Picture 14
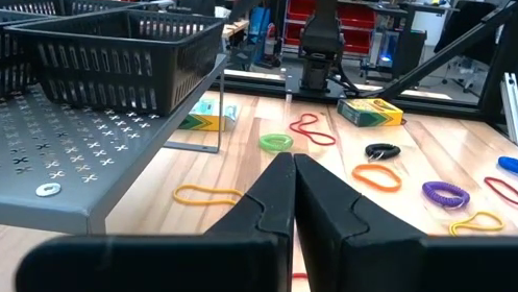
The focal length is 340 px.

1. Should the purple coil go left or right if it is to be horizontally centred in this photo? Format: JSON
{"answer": "left"}
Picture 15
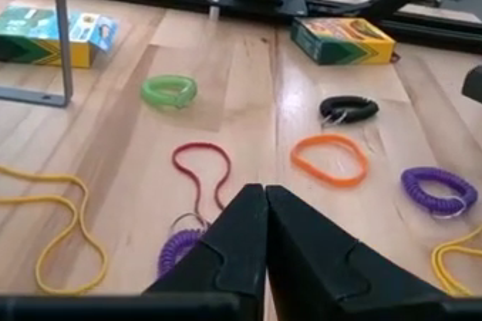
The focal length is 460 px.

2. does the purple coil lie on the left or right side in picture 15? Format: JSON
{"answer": "right"}
